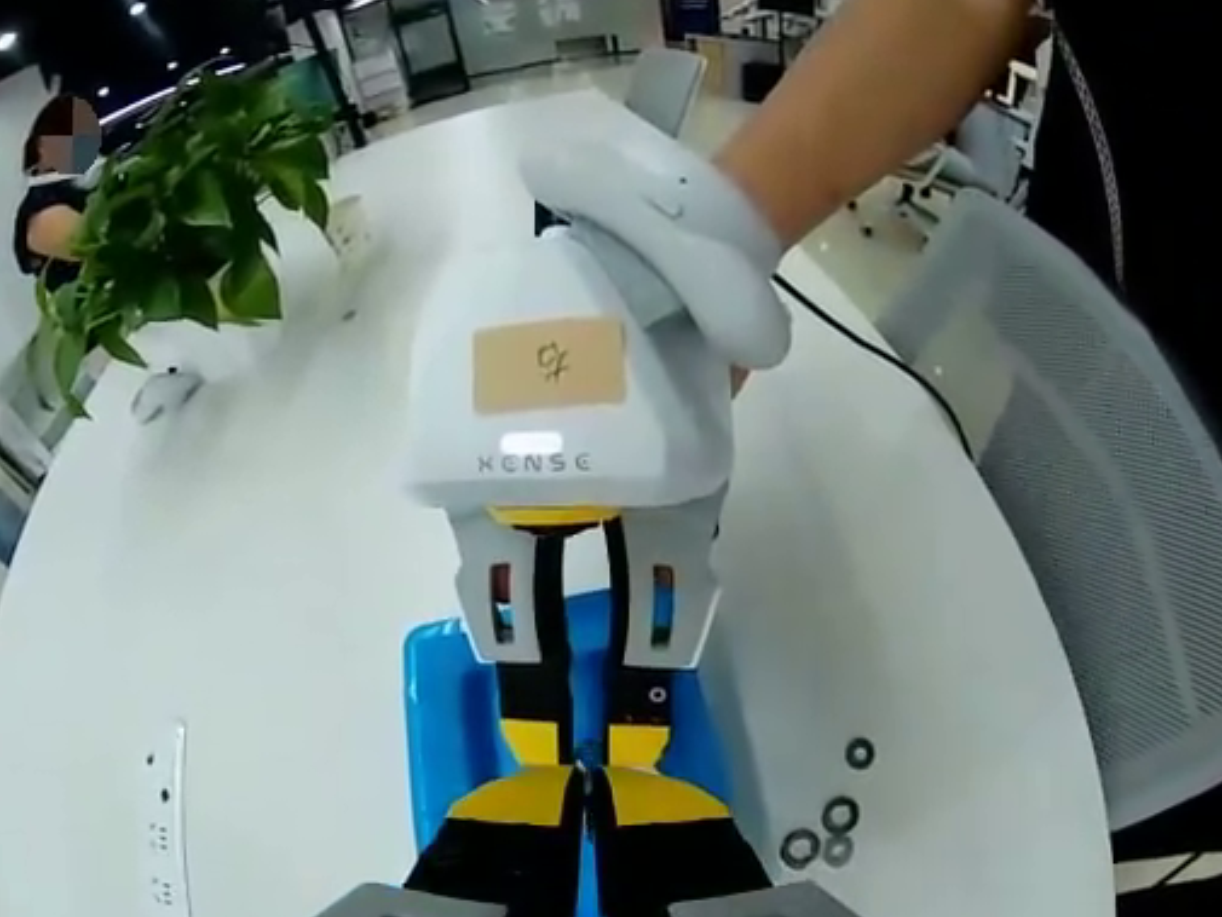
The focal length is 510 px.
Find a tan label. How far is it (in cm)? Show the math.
Position in the image: (565, 364)
Opposite edges: (474, 370), (624, 358)
Apparent size = sqrt((624 - 474)^2 + (370 - 358)^2) = 150 px
Physical size: about 2.6 cm
Depth = focal length * physical size / apparent size = 510 * 2.6 / 150 = 8.8 cm
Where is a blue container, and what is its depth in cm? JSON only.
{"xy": [458, 751], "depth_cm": 22.2}
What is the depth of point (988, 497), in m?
0.26
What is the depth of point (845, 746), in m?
0.21
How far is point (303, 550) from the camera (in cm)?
31.6
